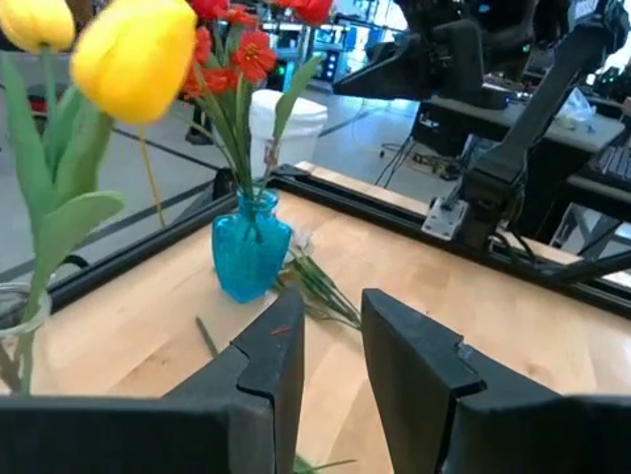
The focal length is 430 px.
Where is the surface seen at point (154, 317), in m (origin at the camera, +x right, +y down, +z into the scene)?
(-0.172, 0.086, 0.443)

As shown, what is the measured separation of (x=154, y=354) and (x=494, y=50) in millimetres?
451

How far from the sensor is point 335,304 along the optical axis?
50.6 cm

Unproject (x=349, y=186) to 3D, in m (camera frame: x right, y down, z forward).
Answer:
(0.067, -0.104, 0.884)

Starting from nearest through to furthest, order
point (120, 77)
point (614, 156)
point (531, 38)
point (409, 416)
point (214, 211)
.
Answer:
1. point (409, 416)
2. point (120, 77)
3. point (531, 38)
4. point (214, 211)
5. point (614, 156)

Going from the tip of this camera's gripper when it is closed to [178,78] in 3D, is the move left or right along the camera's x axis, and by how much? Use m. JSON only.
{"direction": "left", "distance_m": 0.052}

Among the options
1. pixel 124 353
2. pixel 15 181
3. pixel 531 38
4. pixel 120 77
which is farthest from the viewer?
pixel 15 181

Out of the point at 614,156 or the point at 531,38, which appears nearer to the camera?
the point at 531,38

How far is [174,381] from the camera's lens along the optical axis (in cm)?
38.0

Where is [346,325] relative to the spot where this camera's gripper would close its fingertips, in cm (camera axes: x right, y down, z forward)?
(3.1, 8.3, 38.9)

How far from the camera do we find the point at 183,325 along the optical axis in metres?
0.442

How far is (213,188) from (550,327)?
0.565 m

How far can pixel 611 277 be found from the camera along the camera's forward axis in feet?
2.444

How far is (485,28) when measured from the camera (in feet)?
1.425

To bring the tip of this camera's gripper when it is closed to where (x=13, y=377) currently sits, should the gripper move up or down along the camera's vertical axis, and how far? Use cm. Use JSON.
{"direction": "down", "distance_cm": 6.1}

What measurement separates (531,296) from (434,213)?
21.4cm

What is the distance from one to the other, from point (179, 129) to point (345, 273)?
11.332 ft

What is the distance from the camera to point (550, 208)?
3.607 feet

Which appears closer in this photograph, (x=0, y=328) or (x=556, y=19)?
(x=0, y=328)

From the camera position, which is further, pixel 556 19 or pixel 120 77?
pixel 556 19

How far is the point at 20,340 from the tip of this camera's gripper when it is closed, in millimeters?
202

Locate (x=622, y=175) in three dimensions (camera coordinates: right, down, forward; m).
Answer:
(0.705, -0.141, 1.012)

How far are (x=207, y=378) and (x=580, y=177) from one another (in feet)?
3.894

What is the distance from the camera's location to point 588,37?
63.4 cm

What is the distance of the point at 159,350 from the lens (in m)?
0.407

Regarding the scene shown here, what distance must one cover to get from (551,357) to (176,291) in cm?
45.8

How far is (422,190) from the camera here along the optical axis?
130.07 inches
